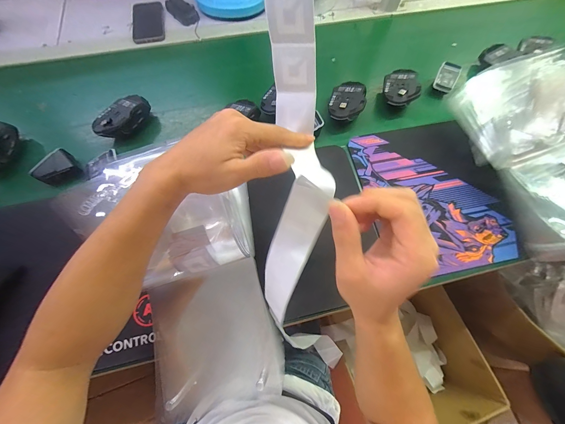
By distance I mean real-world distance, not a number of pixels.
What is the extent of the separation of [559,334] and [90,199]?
43.67 inches

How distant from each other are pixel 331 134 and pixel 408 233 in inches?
15.89

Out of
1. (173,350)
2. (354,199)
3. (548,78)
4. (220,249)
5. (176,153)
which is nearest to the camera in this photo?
(354,199)

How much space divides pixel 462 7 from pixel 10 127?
3.993 ft

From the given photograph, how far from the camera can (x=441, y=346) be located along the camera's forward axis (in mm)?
768

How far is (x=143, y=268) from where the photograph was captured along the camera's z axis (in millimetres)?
253

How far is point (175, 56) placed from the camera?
0.608m

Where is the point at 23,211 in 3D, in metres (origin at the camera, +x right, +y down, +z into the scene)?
(-0.501, -0.001, 0.467)

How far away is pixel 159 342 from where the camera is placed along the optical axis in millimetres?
382

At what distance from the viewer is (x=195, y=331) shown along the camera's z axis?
15.56 inches

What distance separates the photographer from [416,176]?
475 mm

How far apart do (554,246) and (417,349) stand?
20.80 inches

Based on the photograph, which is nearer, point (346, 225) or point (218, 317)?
point (346, 225)

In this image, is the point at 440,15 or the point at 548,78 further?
the point at 440,15

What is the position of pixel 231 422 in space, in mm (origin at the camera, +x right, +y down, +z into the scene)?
(-72, 295, 340)

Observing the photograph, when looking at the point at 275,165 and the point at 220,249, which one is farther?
the point at 220,249

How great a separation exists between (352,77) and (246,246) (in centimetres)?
74.1

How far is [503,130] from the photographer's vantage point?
42.4 cm

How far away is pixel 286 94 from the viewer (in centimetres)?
25.2

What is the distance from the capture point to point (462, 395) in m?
0.703

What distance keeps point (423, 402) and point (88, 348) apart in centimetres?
36.5

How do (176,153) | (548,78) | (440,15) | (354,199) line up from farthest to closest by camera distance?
(440,15) → (548,78) → (176,153) → (354,199)

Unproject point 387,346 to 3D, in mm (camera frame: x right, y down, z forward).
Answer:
(101, 130, 234)
